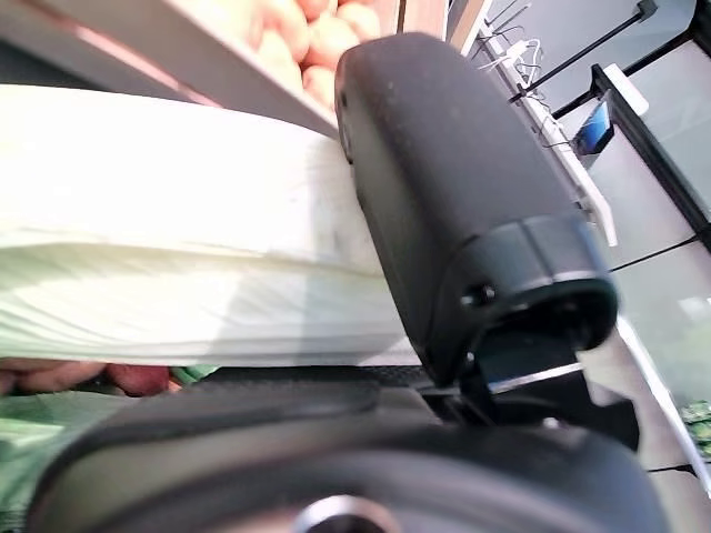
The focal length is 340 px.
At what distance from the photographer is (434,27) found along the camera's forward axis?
394 millimetres

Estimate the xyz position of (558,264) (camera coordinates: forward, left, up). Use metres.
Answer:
(0.050, -0.031, -0.001)

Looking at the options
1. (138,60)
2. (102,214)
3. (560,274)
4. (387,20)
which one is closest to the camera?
(560,274)

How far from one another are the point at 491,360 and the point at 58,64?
0.315m

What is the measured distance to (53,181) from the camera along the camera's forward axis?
8.8 centimetres

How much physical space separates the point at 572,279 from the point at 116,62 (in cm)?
29.3

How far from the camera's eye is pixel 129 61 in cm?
22.6

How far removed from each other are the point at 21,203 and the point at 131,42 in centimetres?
18.6

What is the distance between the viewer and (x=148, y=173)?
0.093 m

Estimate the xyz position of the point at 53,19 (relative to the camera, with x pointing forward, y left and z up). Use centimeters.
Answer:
(19.4, 17.3, 14.1)

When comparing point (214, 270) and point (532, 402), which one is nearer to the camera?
point (532, 402)

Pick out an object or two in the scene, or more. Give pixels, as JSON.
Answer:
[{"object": "cabbage", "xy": [167, 254]}]

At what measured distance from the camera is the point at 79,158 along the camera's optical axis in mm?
91

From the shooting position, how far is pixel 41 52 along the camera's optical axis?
216mm

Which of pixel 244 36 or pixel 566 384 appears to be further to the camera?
pixel 244 36

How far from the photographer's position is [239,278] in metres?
0.091

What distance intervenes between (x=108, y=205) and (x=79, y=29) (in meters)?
0.196

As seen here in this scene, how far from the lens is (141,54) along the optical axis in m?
0.221
